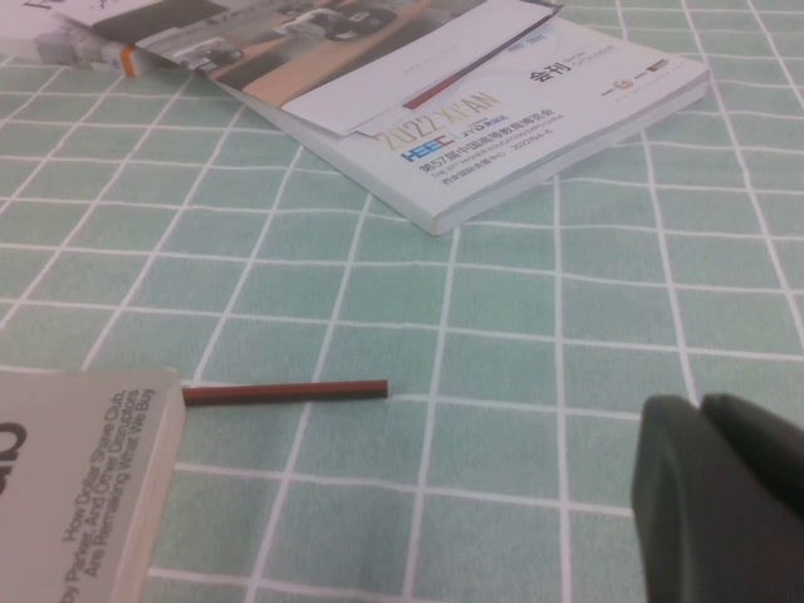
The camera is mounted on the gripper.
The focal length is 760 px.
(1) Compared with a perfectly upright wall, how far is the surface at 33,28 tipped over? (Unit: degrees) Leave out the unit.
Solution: 84
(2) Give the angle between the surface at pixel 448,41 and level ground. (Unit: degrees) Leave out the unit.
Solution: 2
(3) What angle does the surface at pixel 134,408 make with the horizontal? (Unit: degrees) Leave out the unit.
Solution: 2
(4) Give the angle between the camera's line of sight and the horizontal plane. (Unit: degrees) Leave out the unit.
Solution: 41
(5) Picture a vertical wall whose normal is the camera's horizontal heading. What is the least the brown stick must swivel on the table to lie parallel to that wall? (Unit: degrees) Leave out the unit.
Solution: 2
